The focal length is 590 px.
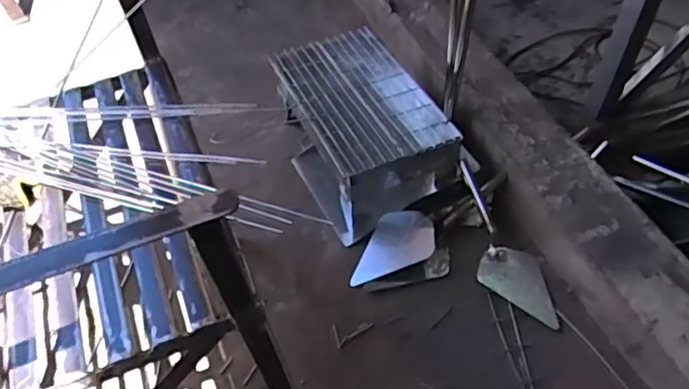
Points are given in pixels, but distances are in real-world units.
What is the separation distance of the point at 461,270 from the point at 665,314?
31.9 cm

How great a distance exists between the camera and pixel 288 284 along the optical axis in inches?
40.63

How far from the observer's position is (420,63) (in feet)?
4.386

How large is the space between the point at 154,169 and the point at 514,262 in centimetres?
66.3

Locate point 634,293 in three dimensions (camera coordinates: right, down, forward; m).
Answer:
(0.445, 0.151, 0.900)

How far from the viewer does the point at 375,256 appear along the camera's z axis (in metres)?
1.045

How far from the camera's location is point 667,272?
2.989 ft

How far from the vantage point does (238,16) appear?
5.195ft

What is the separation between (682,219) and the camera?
4.092ft

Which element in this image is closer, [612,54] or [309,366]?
[309,366]

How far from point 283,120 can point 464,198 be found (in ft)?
1.510

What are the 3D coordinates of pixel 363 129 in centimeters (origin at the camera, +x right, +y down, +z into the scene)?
(3.3, -11.6, 105.7)

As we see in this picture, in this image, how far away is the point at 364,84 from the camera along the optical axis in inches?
45.92

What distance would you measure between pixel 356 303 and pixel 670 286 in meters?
0.493

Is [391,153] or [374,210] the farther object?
[374,210]

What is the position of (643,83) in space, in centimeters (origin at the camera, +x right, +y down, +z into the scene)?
(70.7, -26.2, 138.7)

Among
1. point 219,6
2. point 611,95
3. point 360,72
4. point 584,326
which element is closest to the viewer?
point 584,326

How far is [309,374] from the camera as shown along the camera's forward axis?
0.915 m

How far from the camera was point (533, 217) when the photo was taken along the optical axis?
3.465 ft

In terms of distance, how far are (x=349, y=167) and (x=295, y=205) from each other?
25.5cm

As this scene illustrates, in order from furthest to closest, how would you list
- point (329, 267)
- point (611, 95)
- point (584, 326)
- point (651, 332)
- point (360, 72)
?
1. point (611, 95)
2. point (360, 72)
3. point (329, 267)
4. point (584, 326)
5. point (651, 332)

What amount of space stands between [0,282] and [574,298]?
875 mm

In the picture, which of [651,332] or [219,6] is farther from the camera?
[219,6]
